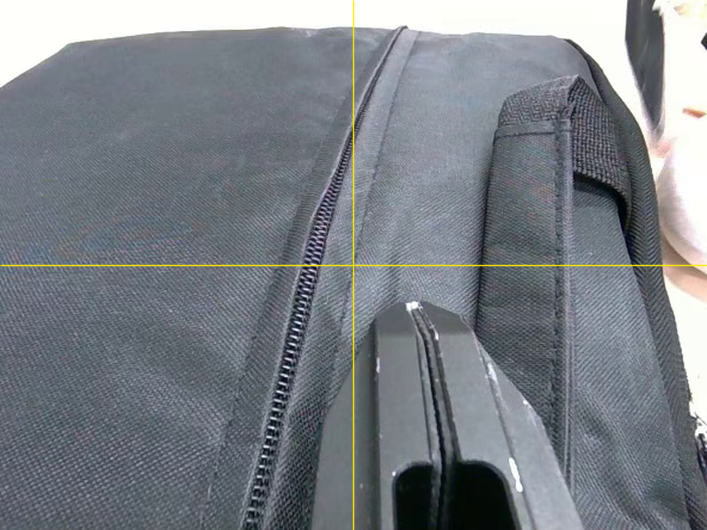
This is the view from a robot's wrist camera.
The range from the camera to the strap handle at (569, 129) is 13 cm.
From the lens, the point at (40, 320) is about 11 cm away.
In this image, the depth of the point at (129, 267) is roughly 12 cm.
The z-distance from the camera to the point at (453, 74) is 18 cm.
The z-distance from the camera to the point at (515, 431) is 6 cm.
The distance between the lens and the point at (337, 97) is 17 cm.
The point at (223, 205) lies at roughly 13 cm from the camera.
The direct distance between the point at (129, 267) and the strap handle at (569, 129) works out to 12 cm.
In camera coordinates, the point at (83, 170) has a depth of 16 cm.
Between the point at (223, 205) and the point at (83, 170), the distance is 6 cm.
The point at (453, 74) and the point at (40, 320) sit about 16 cm from each other.
